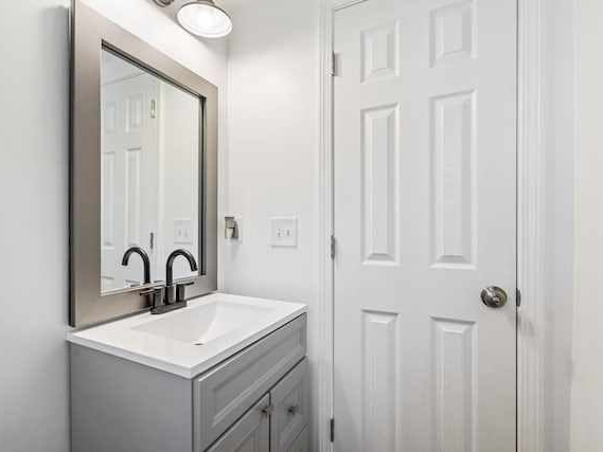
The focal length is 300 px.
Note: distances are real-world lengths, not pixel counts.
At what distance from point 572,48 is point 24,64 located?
63.9 inches

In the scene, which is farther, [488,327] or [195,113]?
[195,113]

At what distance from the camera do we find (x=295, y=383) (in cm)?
113

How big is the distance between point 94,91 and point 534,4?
1.45 m

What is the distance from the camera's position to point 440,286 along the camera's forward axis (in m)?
1.14

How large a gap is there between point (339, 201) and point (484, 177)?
529mm

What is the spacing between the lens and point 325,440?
1.30m

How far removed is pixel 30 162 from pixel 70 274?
33 cm

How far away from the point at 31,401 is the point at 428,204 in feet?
4.53

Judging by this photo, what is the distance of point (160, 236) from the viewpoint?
1218 millimetres

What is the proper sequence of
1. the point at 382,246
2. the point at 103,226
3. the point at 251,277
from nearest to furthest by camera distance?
the point at 103,226, the point at 382,246, the point at 251,277

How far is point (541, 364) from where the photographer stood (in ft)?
3.38

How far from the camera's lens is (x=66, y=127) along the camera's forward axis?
889mm

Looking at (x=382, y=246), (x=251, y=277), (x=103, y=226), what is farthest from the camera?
(x=251, y=277)

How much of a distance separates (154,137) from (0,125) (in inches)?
19.1

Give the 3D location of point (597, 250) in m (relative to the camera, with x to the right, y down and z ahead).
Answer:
(0.84, 0.07, 0.89)

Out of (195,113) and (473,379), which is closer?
(473,379)

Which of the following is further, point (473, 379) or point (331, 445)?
point (331, 445)

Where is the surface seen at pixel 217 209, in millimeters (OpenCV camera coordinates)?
(-407, -82, 1465)

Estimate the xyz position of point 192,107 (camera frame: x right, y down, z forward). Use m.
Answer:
(-0.49, -0.54, 1.36)

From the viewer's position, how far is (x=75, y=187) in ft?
2.89

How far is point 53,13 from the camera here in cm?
86

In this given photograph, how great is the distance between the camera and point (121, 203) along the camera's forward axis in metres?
1.05
